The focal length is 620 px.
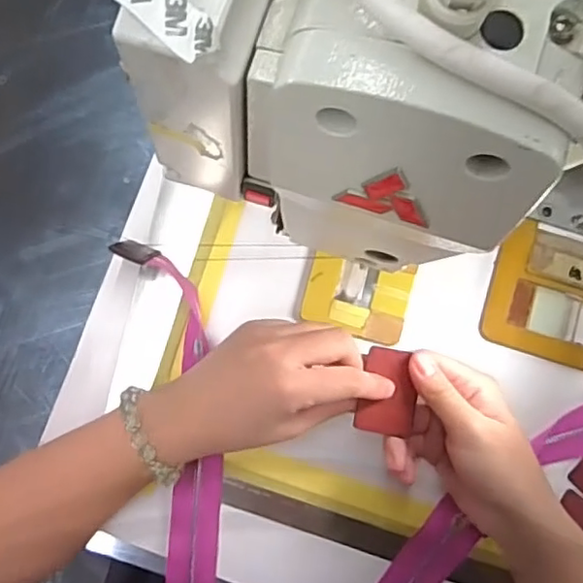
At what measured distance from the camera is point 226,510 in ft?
1.341

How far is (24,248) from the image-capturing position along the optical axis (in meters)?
0.432

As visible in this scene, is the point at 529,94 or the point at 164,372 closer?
the point at 529,94

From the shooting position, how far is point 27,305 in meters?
0.425

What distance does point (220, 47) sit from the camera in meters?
0.198

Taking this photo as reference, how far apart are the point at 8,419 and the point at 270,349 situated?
0.669ft

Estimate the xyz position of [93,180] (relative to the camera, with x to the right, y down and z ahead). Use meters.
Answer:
(-0.145, -0.080, 0.440)

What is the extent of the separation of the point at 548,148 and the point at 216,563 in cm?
33.0

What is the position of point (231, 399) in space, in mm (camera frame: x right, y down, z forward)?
(-34, 60, 336)

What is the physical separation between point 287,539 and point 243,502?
39 millimetres

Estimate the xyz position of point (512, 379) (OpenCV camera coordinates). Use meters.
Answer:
(0.150, 0.061, 0.436)

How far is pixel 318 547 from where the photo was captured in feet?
1.360

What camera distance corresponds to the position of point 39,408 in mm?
408

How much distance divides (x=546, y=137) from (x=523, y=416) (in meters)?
0.292

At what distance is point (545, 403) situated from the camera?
0.435 m

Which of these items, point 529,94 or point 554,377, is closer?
point 529,94

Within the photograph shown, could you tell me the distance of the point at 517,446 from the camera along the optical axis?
0.354 metres

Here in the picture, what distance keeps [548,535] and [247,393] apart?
0.184m

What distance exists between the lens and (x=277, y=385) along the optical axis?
0.324 metres

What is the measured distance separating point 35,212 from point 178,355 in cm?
14.9
